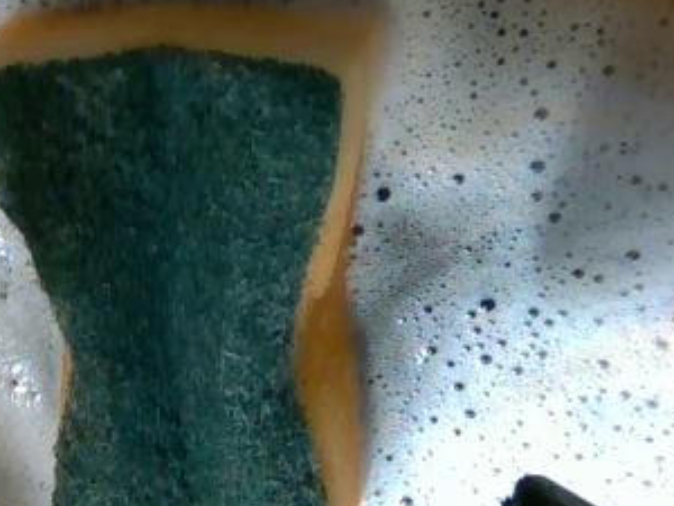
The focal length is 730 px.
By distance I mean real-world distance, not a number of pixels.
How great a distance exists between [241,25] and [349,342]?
0.193ft

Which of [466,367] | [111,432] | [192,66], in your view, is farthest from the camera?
[466,367]

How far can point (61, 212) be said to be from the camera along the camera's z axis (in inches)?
3.75

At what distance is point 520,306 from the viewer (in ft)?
0.426

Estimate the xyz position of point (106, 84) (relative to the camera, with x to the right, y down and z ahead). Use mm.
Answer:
(-29, -21, 87)

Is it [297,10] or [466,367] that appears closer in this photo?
[297,10]

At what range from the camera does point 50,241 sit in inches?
3.84

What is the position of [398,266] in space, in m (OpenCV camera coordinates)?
(0.010, 0.002, 0.127)

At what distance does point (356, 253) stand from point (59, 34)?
0.195 feet

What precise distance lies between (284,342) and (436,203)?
36 mm

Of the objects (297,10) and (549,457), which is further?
(549,457)

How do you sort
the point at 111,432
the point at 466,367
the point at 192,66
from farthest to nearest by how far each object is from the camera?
the point at 466,367, the point at 111,432, the point at 192,66

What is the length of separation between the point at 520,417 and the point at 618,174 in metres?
0.046

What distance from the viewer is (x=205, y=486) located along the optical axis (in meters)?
0.113

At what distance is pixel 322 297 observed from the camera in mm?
116

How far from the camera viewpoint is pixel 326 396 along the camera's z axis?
119 millimetres

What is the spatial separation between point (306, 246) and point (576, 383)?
0.063 meters

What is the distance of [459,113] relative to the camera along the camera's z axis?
0.382 feet

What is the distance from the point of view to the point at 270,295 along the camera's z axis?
10.0 cm

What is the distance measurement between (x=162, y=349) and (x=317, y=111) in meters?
0.042

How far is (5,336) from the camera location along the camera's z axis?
5.30 inches

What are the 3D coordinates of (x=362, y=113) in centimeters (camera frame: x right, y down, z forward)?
(0.3, -2.2, 11.6)

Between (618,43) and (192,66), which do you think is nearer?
(192,66)
